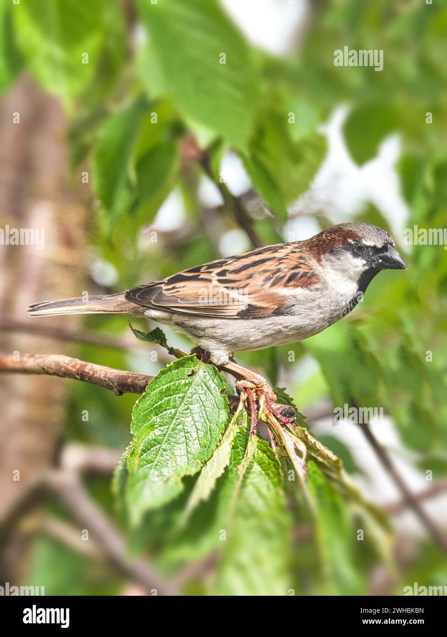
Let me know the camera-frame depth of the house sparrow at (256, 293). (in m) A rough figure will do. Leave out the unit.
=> 0.34
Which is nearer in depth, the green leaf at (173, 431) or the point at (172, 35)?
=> green leaf at (173, 431)
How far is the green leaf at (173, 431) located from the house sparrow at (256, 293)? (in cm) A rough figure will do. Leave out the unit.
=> 10
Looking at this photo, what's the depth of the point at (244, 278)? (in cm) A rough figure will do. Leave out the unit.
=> 35
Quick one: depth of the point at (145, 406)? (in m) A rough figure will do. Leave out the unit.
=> 0.26
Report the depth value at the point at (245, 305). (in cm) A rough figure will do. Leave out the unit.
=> 34
